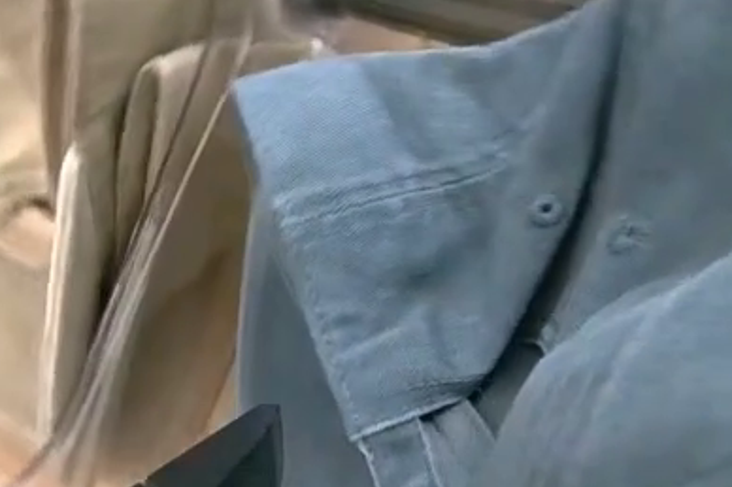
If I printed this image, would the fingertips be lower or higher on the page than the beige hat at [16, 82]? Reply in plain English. The fingertips are lower in the image.
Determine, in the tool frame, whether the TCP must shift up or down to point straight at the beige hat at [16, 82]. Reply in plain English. For pointing at the beige hat at [16, 82], the required vertical shift in gripper coordinates is up.
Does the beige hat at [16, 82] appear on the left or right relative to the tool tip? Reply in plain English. Compared with the jaws, the beige hat at [16, 82] is off to the left.
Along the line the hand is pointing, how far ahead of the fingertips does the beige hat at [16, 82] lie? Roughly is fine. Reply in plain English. Counting only the direction the gripper points, the beige hat at [16, 82] is ahead of the jaw tips by 19 cm.
